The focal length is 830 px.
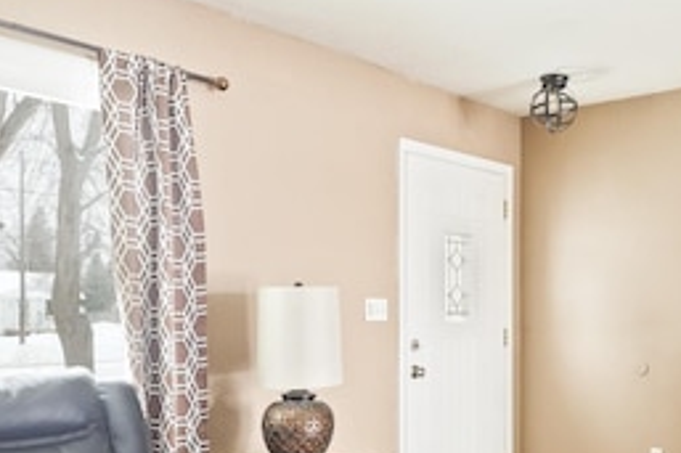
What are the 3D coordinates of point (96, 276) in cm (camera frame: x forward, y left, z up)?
(336, 92, -21)

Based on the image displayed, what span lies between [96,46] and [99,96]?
0.60 feet

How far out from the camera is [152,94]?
335 centimetres

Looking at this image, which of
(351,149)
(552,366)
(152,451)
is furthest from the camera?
(552,366)

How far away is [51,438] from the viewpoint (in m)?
2.79

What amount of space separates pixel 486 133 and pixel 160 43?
2.21 m

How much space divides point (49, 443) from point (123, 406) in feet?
0.93

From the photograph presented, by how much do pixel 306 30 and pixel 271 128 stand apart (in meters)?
0.47

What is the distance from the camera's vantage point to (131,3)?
3.49 m

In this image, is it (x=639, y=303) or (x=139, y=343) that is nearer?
(x=139, y=343)

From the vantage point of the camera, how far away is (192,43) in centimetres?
366

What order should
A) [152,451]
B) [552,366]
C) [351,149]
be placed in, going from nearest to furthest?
1. [152,451]
2. [351,149]
3. [552,366]

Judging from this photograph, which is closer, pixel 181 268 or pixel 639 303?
pixel 181 268

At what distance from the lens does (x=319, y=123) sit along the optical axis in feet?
13.5

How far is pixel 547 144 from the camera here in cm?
516

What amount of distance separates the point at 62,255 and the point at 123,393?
61 centimetres

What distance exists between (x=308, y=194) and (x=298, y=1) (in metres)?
0.88

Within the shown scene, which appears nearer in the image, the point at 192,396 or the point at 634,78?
the point at 192,396

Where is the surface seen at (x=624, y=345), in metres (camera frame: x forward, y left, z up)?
(4.66, -1.67, -0.70)

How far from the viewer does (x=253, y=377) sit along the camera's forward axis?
3679 millimetres

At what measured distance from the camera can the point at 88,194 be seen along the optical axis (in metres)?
3.38

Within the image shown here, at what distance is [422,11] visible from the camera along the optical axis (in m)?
3.61

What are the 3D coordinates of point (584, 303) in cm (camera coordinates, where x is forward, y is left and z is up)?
(488, -149, -47)
